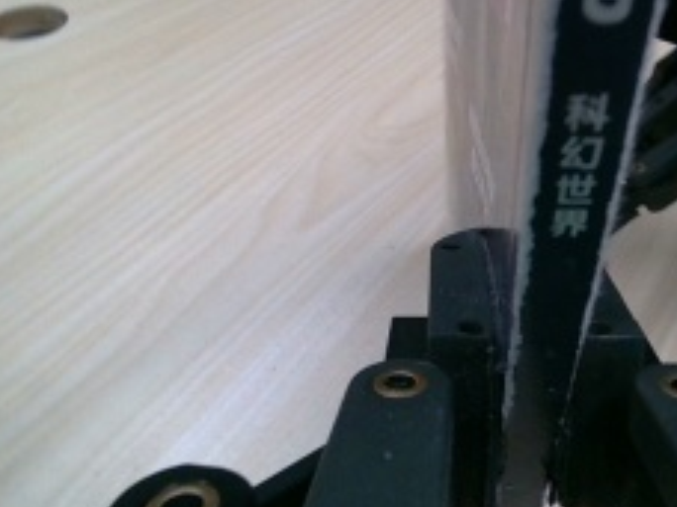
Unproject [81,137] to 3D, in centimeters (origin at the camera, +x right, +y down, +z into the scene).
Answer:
(-13.5, -6.2, 37.5)

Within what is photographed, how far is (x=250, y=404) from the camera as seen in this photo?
0.824ft

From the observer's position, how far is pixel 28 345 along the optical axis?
0.278 metres

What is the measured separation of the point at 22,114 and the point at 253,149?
0.441ft

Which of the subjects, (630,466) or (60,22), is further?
(60,22)

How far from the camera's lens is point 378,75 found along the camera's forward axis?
1.346ft

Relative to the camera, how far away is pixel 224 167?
0.353 metres

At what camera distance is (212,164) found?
1.162 feet

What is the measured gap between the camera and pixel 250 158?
1.167 ft

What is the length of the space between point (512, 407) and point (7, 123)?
383mm

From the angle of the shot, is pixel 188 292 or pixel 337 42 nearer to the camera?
pixel 188 292

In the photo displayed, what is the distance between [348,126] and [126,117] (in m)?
0.124

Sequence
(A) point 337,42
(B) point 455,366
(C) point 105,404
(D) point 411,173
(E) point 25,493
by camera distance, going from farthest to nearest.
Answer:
(A) point 337,42
(D) point 411,173
(C) point 105,404
(E) point 25,493
(B) point 455,366

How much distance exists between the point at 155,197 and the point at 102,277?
0.053 m

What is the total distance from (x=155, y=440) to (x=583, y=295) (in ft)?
0.700

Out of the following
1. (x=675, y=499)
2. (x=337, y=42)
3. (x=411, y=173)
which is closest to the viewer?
(x=675, y=499)

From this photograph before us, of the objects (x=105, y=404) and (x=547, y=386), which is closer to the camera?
(x=547, y=386)

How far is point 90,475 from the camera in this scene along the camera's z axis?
237 mm

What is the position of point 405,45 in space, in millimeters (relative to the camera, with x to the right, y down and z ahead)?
(46, -140, 435)

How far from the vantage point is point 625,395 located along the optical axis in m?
0.075

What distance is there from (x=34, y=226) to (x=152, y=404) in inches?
4.81

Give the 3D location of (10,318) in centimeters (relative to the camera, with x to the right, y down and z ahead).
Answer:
(-13.1, 2.7, 28.9)

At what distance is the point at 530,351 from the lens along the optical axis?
66mm
